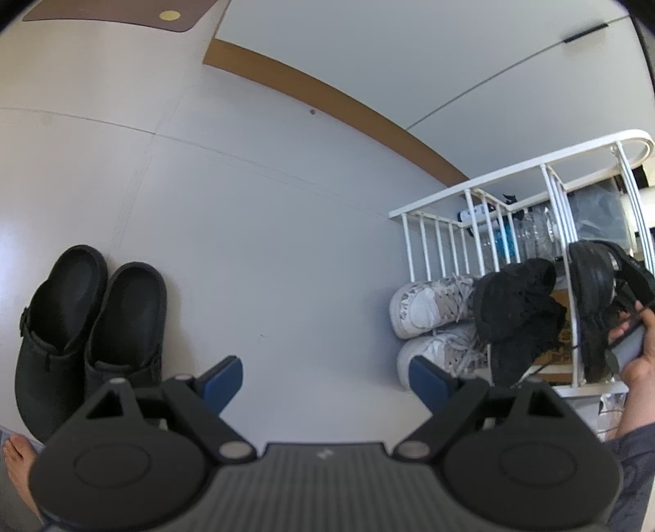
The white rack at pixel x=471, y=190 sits 54.7 cm from the camera.
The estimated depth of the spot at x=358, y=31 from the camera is 39.9 cm.
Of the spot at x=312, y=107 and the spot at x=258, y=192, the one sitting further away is the spot at x=312, y=107.
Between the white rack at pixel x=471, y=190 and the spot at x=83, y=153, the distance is 73.7 cm.
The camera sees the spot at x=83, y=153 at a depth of 35.5 cm.
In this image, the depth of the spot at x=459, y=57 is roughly 41.1 cm.
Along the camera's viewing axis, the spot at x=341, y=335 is 57.7 cm out.
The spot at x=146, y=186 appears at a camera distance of 41.8 cm.
